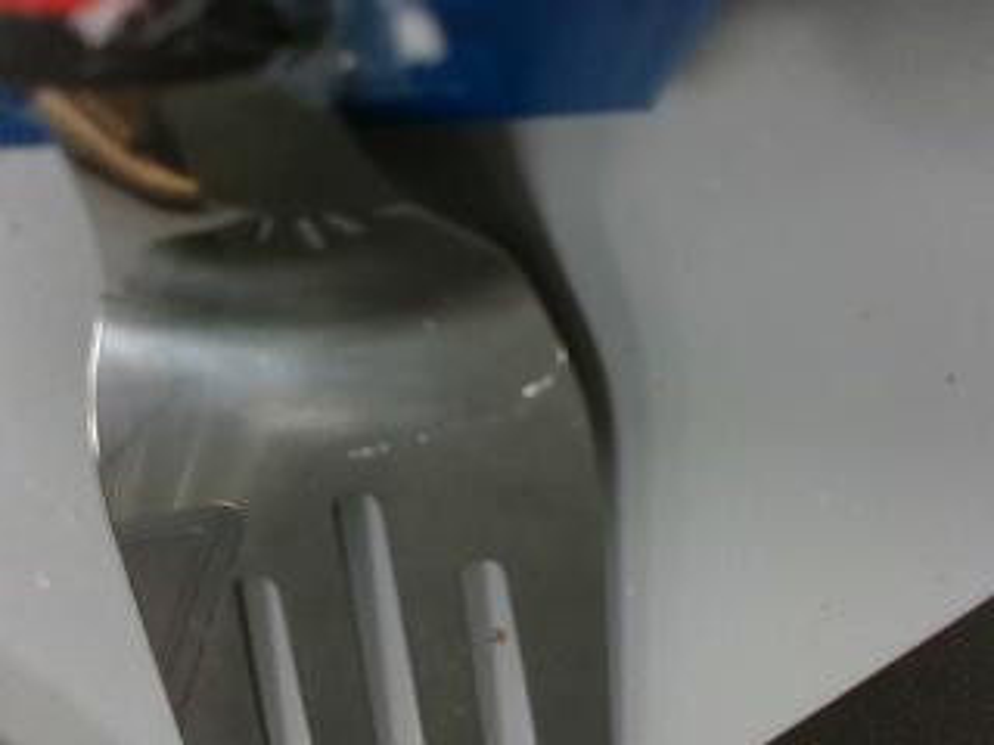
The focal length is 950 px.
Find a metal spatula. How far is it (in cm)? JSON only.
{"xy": [330, 364], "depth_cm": 7.5}
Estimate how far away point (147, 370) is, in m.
0.07
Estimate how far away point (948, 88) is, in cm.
7.2
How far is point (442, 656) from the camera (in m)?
0.09
